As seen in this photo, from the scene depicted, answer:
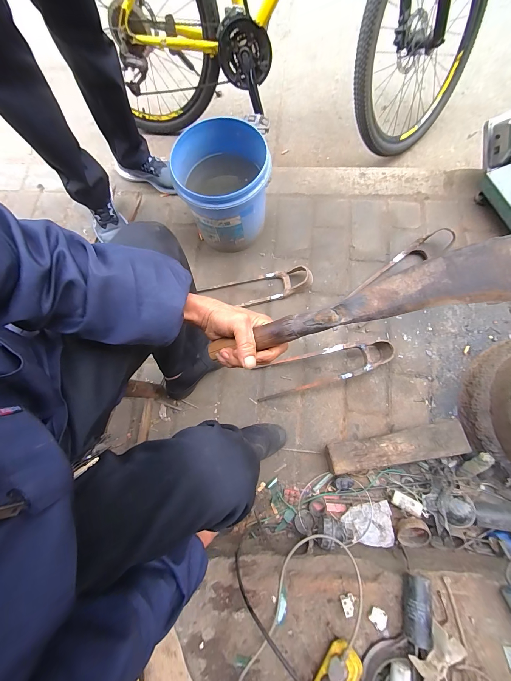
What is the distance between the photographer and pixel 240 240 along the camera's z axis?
2.918ft

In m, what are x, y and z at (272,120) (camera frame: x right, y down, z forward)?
(0.082, -1.048, 1.310)

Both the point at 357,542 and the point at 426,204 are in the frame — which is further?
the point at 426,204

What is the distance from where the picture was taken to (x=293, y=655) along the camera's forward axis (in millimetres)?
555

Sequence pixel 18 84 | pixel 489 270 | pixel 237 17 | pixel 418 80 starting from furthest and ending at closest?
pixel 418 80 → pixel 237 17 → pixel 18 84 → pixel 489 270

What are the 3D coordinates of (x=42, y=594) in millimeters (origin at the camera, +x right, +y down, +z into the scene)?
(-162, 194, 209)

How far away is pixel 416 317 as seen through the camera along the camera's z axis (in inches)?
34.68

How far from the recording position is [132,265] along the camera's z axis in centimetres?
35.0

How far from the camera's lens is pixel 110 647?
284mm

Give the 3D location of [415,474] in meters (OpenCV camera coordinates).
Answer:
(0.449, 0.376, 0.771)

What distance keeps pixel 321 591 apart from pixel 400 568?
0.616 ft

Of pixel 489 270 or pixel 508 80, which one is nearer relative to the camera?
pixel 489 270

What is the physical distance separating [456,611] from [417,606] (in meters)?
0.12

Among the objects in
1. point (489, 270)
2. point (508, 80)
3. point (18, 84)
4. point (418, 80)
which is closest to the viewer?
point (489, 270)

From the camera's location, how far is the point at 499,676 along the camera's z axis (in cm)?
54.9

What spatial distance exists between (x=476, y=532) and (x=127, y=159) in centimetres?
153.1

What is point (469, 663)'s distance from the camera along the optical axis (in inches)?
21.53

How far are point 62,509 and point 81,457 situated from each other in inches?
8.10

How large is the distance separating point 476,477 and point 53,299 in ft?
3.40

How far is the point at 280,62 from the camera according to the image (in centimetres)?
139.7

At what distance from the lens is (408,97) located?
113.3 centimetres

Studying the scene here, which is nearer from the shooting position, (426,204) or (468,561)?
(468,561)

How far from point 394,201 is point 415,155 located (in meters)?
0.47
